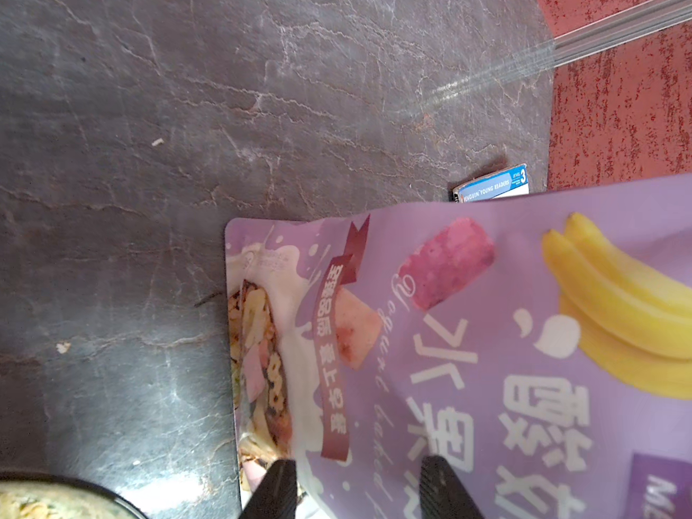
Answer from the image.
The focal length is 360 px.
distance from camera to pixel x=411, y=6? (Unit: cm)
About 30.8 cm.
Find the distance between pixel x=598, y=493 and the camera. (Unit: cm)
It's about 6.8 cm away.
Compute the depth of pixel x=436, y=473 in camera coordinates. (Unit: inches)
The camera is 3.3 in from pixel x=436, y=473.
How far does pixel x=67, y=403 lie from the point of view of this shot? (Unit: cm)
Estimated at 14.1 cm.
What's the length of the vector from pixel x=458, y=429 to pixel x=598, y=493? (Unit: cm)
The distance is about 2.9 cm.
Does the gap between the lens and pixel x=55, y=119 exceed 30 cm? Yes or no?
No.
